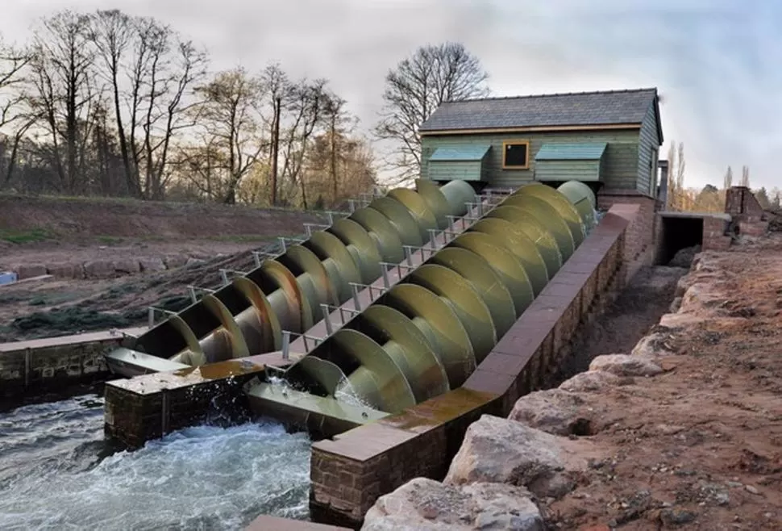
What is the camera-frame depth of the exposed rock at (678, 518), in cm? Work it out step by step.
Edge pixels: (660, 520), (696, 515)
Physical span across the view ≈ 14.9 cm
Span in the image = sqrt((696 - 660)^2 + (520 - 515)^2) = 36 px
Focal length ≈ 630 px
Distance = focal length * physical span / span in the image = 630 * 14.9 / 36 = 260.8 cm
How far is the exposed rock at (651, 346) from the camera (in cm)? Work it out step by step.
Edge pixels: (630, 353), (671, 345)
Physical span across the view ≈ 35.0 cm
Span in the image = sqrt((671 - 630)^2 + (353 - 345)^2) = 42 px
Distance = focal length * physical span / span in the image = 630 * 35.0 / 42 = 525.0 cm
